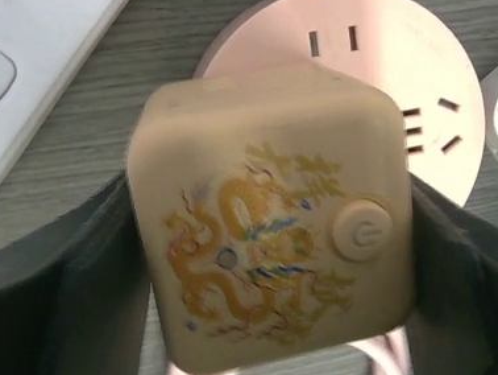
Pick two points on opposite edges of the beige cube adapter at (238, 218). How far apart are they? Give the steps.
Real size: about 5.2 cm
Edge pixels: (142, 239), (409, 183)
Size in pixels = sqrt((409 - 142)^2 + (239 - 183)^2) = 273 px
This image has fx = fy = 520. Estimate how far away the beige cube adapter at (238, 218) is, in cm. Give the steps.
Depth = focal length * real size / size in pixels = 520 * 5.2 / 273 = 9.9 cm
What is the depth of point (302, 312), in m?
0.101
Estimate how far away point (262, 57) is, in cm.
15.5
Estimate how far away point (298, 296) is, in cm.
10.0
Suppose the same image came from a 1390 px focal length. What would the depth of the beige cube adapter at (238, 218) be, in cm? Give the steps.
Depth = focal length * real size / size in pixels = 1390 * 5.2 / 273 = 26.5 cm
